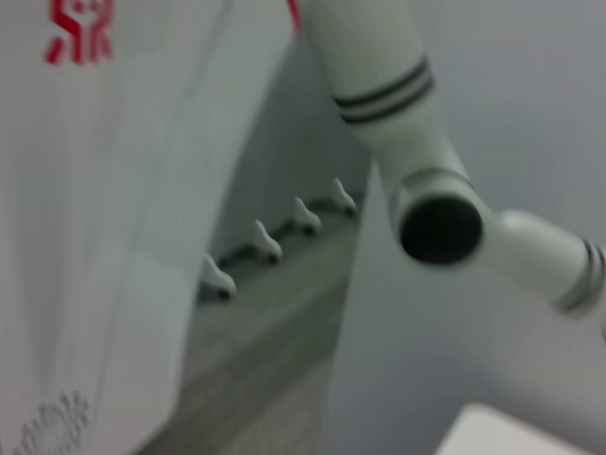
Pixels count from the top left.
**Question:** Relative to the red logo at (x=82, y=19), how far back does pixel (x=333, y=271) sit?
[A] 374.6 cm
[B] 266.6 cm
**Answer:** [B] 266.6 cm

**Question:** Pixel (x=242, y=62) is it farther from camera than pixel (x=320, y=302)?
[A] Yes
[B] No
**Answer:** [B] No

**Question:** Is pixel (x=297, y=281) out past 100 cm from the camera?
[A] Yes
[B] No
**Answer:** [A] Yes

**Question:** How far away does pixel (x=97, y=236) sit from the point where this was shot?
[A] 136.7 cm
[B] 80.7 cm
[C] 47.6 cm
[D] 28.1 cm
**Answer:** [D] 28.1 cm

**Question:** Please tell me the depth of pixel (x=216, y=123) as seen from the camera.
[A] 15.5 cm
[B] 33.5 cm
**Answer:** [B] 33.5 cm

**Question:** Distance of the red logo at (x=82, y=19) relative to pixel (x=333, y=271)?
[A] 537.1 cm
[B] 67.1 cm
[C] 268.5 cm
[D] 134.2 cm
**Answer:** [C] 268.5 cm

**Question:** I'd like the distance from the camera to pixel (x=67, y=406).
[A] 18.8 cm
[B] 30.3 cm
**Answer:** [B] 30.3 cm

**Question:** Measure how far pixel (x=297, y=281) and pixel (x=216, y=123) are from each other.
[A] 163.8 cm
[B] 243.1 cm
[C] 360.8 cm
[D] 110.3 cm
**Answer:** [B] 243.1 cm

